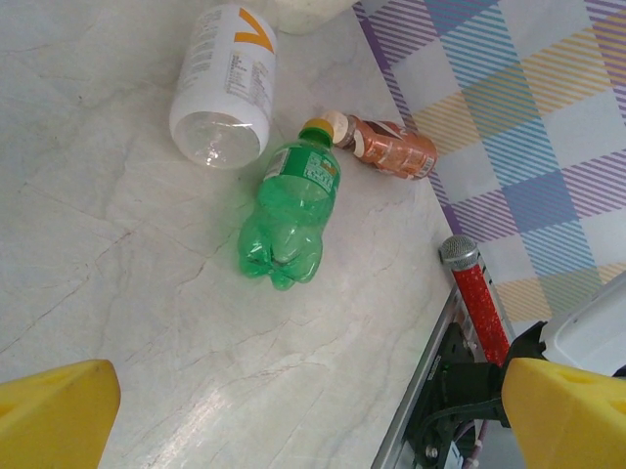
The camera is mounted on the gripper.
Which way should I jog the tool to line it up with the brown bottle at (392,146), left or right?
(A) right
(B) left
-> A
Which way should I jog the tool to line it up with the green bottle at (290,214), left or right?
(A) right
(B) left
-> B
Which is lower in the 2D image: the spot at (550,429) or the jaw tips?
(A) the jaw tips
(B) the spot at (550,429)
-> B
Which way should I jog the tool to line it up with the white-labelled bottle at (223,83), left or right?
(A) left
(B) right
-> A
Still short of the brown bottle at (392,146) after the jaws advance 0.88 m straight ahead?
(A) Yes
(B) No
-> B
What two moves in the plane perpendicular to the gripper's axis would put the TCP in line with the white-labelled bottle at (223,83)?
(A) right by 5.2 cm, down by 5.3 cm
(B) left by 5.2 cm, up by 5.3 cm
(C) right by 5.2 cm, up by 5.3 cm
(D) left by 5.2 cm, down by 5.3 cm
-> B
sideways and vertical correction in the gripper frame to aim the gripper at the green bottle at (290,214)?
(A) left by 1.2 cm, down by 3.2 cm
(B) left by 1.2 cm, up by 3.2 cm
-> A
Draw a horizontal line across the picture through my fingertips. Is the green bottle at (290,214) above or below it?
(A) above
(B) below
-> A
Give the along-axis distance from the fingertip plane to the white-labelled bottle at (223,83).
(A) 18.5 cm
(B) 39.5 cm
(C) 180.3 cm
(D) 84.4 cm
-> A
